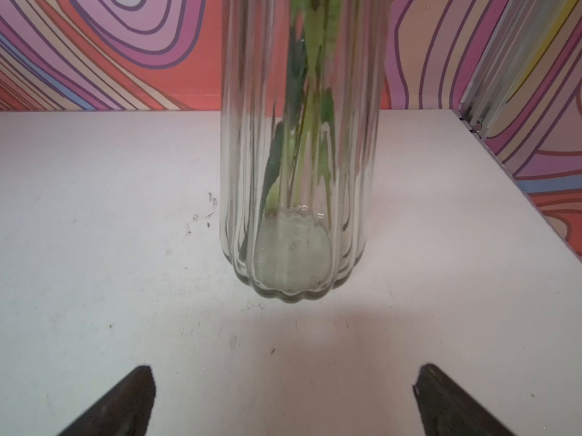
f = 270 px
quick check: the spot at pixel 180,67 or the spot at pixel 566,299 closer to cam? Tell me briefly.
The spot at pixel 566,299 is closer to the camera.
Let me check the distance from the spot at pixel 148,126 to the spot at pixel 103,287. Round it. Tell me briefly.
About 21 centimeters.
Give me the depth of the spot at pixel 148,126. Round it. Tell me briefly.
It's about 33 centimeters away.
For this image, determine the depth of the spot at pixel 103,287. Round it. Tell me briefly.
The depth is 19 centimeters.
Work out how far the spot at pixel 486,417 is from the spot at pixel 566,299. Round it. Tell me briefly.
Somewhere around 20 centimeters.
